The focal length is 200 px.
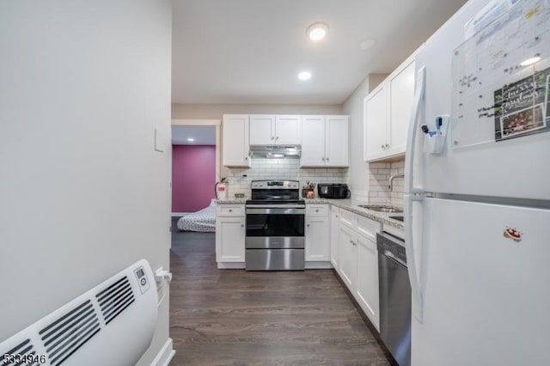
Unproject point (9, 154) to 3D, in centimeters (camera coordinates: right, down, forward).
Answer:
(-70, -8, 53)

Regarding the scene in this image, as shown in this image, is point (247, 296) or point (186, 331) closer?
point (186, 331)

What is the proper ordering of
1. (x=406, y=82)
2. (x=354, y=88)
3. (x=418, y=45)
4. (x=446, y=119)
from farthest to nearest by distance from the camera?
(x=354, y=88)
(x=418, y=45)
(x=406, y=82)
(x=446, y=119)

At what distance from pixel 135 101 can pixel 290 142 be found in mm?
2277

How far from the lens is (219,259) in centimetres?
276

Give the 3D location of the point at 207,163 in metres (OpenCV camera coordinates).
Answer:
(-2.36, -0.68, 7.09)

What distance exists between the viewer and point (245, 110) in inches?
136

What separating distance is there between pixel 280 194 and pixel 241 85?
1685mm

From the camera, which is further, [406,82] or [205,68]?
[205,68]

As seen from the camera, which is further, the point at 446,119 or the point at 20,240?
the point at 446,119

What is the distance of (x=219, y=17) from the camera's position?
1.66 meters

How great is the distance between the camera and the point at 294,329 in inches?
64.6

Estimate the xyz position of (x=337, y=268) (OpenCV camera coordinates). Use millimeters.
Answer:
(755, 1036, 2461)

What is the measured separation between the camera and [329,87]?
2.84m

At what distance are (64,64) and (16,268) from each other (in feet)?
2.05

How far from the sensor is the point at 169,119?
1437 mm

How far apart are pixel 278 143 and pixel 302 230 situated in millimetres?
1327

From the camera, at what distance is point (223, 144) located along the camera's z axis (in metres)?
3.24

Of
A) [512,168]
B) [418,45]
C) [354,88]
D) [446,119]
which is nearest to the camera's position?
[512,168]

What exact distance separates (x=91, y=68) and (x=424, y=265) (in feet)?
4.94

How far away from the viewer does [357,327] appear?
1.66 meters

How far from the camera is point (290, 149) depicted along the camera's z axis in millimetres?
3098

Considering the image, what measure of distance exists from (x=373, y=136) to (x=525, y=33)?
1760mm
